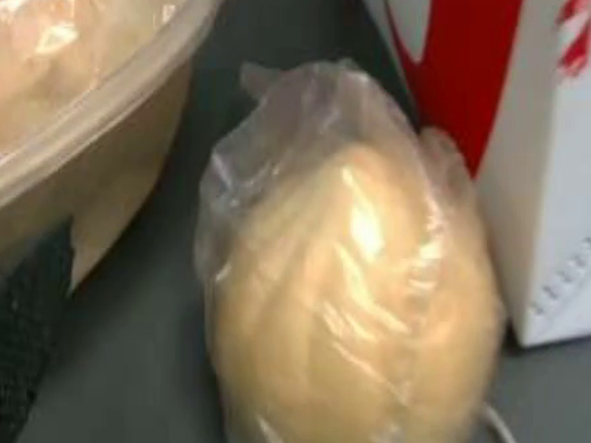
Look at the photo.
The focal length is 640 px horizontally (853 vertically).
**Question:** So how far away from us is the spot at pixel <401, 153> in this picture? I need it in cm. Answer in a sentence.
**Answer:** The spot at pixel <401, 153> appears at a camera distance of 16.0 cm.

**Question:** So how far away from us is the spot at pixel <108, 21> in this picture? I need it in cm. Answer in a sentence.
**Answer:** The spot at pixel <108, 21> appears at a camera distance of 26.3 cm.

**Question:** So how far away from us is the ball at pixel <354, 306> in this picture? I need it in cm. Answer in a sentence.
**Answer:** The ball at pixel <354, 306> appears at a camera distance of 14.6 cm.

**Question:** So how far away from us is the spot at pixel <496, 413> in this picture? I need it in cm. Answer in a sentence.
**Answer:** The spot at pixel <496, 413> appears at a camera distance of 17.2 cm.

**Question:** So how far away from us is the spot at pixel <286, 276> in this picture? I need it in cm. Answer in a sentence.
**Answer:** The spot at pixel <286, 276> appears at a camera distance of 15.0 cm.

